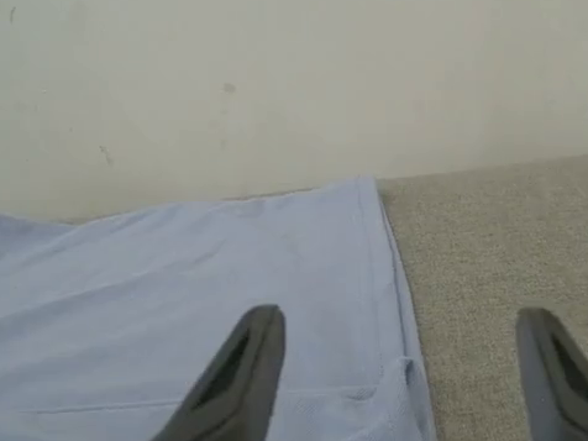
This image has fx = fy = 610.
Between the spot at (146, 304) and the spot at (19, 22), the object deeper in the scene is the spot at (19, 22).
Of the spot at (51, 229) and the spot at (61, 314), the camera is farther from the spot at (51, 229).
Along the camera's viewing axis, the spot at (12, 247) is 0.430 meters out.
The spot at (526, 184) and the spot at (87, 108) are 0.380 meters apart.
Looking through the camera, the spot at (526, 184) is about 0.387 meters away.
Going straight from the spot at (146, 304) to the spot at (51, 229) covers 0.151 meters.
